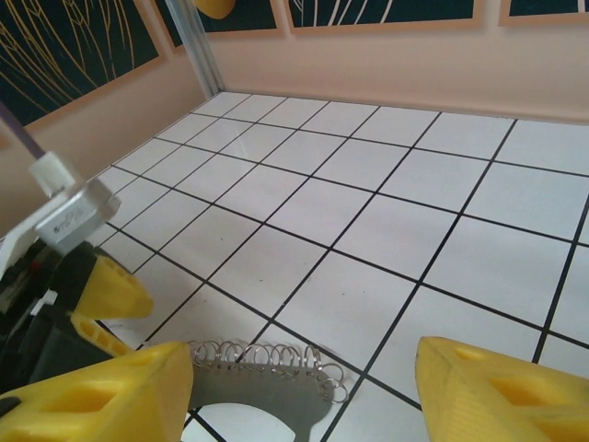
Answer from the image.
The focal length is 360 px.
<question>Say which is nearer to the lens: pixel (418, 63) or pixel (194, 244).</question>
<answer>Pixel (194, 244) is closest.</answer>
<question>Compute the depth of pixel (98, 189) in camera coordinates.</question>
<answer>Looks like 9 inches.</answer>
<question>What depth would a depth sensor at the camera report for pixel (219, 362)?</question>
<answer>It's about 13 inches away.</answer>
